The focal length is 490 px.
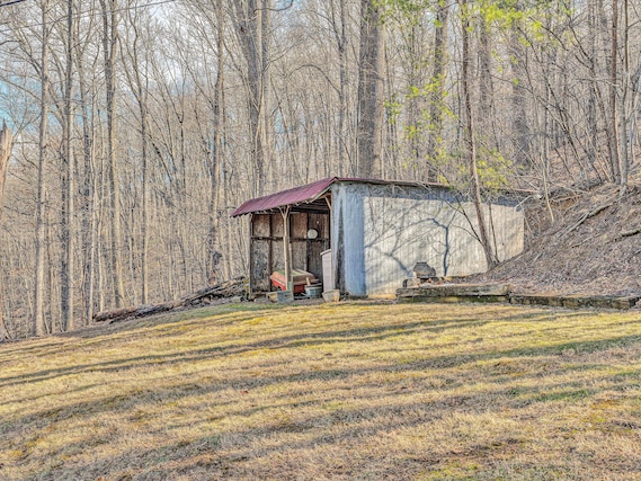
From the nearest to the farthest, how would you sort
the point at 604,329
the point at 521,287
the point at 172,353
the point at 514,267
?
the point at 604,329 → the point at 172,353 → the point at 521,287 → the point at 514,267

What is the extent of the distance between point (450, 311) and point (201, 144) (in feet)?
75.7

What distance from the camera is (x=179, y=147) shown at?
85.9 feet

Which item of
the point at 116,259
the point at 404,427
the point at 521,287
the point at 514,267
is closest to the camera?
the point at 404,427

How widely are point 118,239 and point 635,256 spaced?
15885 mm

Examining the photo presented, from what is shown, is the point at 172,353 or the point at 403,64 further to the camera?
the point at 403,64

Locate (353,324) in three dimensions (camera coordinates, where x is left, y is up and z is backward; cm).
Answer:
(-47, -121, -703)

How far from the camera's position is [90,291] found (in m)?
17.2

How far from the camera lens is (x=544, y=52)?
36.3ft

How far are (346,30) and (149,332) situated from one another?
16.1 m

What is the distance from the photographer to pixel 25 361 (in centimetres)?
789

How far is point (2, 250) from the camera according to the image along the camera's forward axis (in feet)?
83.2

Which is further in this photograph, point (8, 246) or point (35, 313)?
point (8, 246)

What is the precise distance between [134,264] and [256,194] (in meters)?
13.1

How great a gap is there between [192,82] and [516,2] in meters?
20.7

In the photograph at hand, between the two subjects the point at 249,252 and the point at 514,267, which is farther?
the point at 249,252

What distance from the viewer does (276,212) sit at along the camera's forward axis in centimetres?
1387

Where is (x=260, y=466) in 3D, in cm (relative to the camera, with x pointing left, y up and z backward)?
(34, -130, -284)

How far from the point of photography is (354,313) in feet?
27.0

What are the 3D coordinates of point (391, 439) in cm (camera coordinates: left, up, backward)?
(-42, -118, -291)

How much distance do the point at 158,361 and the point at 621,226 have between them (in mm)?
7925

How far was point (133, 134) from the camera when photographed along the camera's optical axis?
28.4 m

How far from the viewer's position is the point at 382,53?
12.8 meters
